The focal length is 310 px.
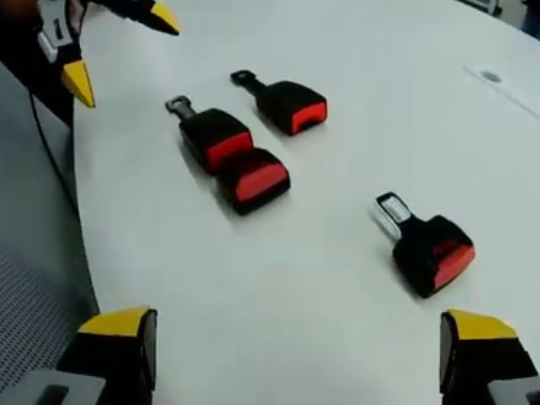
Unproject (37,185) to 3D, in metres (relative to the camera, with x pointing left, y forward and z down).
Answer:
(0.247, 0.259, -0.010)

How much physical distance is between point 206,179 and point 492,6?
10.068ft

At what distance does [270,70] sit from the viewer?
419 millimetres

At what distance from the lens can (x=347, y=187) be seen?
0.898ft

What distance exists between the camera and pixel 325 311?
0.673 ft

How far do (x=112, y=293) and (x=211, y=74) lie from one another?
33.3 centimetres

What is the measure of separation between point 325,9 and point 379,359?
73.0 centimetres

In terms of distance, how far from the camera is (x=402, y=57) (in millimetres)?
448

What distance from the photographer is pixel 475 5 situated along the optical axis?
6.458ft

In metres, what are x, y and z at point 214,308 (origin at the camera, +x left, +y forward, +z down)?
(0.040, 0.210, 0.076)

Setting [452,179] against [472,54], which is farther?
[472,54]

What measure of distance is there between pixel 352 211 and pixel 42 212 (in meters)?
0.295

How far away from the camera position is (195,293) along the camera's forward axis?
0.712 ft

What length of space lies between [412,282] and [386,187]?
99 millimetres

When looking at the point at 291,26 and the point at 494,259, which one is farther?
the point at 291,26

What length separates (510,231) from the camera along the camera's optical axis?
0.228 meters

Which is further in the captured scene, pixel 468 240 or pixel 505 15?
pixel 505 15

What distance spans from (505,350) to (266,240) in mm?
191

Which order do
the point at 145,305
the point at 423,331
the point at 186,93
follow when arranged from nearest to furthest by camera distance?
the point at 423,331, the point at 145,305, the point at 186,93

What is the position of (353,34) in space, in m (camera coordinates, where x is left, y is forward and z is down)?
(-0.160, 0.517, -0.323)

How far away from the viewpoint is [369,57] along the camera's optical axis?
0.447m

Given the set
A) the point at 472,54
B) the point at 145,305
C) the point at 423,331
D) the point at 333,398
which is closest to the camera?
the point at 333,398

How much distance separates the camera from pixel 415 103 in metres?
0.357
